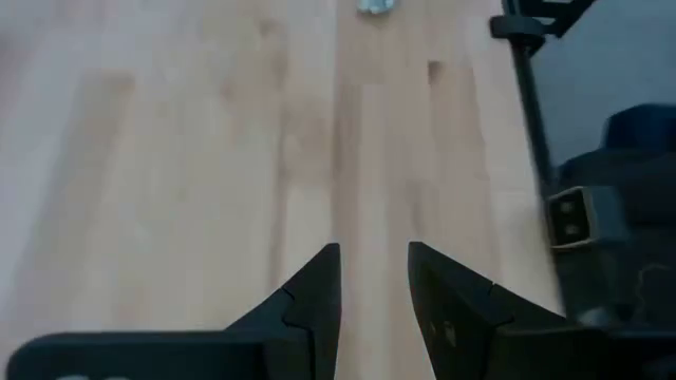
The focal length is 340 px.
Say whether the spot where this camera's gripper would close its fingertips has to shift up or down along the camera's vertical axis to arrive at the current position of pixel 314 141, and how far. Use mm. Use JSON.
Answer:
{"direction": "up", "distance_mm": 66}

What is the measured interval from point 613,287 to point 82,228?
1.327 feet

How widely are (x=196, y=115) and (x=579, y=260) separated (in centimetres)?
33.9

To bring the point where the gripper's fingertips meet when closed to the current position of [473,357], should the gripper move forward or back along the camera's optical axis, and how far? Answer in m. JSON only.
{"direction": "back", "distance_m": 0.044}

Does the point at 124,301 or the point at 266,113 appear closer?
the point at 124,301

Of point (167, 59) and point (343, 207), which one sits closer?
point (343, 207)

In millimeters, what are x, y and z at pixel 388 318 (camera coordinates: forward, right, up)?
(262, 36, -96)

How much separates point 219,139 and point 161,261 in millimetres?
111

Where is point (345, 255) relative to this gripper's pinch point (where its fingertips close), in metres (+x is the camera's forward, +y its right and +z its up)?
(0.166, -0.006, -0.031)

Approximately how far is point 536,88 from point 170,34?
37.2cm

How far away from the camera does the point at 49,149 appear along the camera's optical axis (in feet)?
0.94

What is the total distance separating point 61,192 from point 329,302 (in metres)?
0.30

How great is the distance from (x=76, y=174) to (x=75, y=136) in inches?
1.44

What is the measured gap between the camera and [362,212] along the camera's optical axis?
28.9 cm

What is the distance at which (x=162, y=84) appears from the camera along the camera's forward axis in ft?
1.03

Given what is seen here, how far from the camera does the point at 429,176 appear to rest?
0.30 meters

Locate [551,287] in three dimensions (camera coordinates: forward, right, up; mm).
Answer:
(279, 174, -77)

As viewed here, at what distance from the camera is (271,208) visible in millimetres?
284

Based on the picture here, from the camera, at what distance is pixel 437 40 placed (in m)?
0.36

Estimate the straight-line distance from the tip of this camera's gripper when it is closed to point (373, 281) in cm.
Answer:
17.0

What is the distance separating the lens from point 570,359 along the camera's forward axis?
0.135 ft

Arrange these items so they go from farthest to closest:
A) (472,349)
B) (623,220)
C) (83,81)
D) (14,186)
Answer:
(83,81)
(14,186)
(623,220)
(472,349)

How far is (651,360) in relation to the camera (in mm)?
35

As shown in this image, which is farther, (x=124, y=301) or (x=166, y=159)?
(x=166, y=159)

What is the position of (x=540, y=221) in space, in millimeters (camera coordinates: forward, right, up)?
(298, 175, -24)

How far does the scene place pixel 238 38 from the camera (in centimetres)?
33.9

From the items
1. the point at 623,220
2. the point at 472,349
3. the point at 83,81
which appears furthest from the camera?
the point at 83,81
